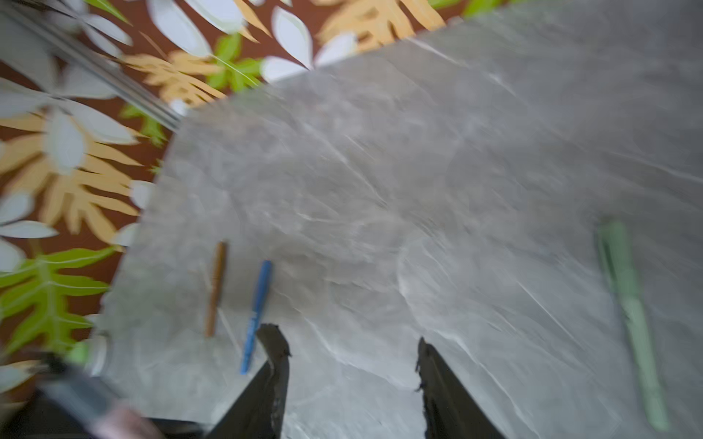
> For someone opposite the camera, to bring the blue pen at (264, 275) closer to the pale green pen at (613, 240), should I say move it to your right or left?
left
> Which side of the blue pen at (264, 275), right or left, should a spoon go if it must sit between the blue pen at (264, 275) and the pale green pen at (613, 240) in the picture?
right
> If the two were slid sideways, each keeping its distance from the camera, until they overlapped in the picture, which of the pale green pen at (613, 240) or the blue pen at (264, 275) would be partly hidden?
the blue pen
